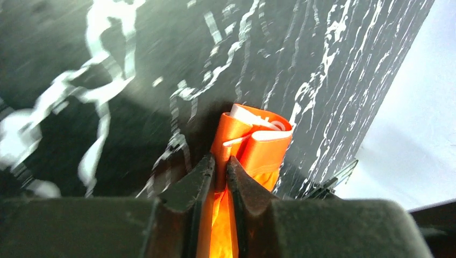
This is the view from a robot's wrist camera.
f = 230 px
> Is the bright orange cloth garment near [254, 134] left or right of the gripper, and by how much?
0.022 metres to the right
